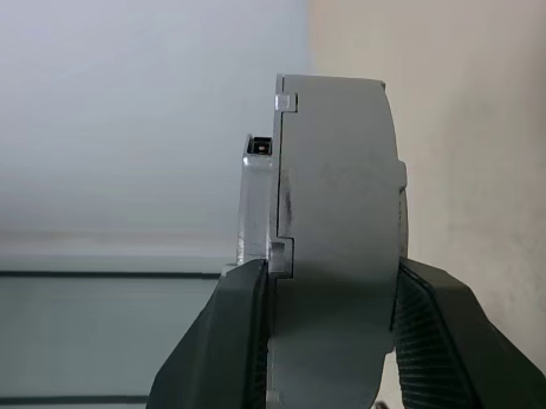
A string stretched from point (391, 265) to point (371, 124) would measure 0.032 meters.
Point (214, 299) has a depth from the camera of 0.075 meters.
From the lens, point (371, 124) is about 0.101 meters away.
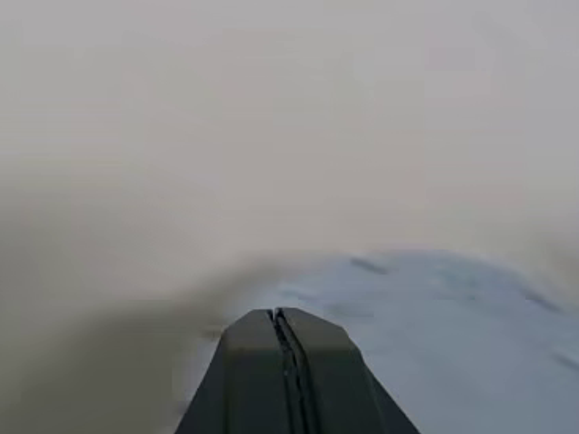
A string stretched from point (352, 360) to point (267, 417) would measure 0.014 meters.
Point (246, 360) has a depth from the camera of 0.070 meters.
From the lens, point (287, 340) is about 0.076 meters away.
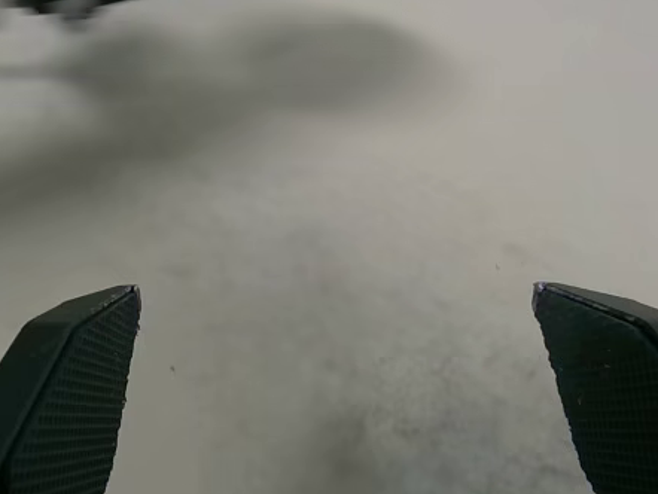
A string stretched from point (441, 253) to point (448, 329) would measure 0.028 meters.
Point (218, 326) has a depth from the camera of 0.168 meters.
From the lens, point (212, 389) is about 0.155 meters away.
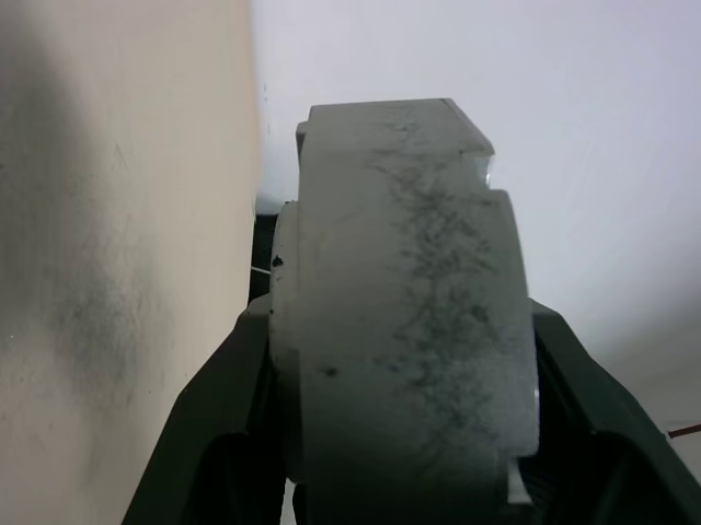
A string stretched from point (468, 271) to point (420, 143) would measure 0.026 meters.
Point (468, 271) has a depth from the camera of 0.061 meters.
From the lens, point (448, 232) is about 0.063 meters away.
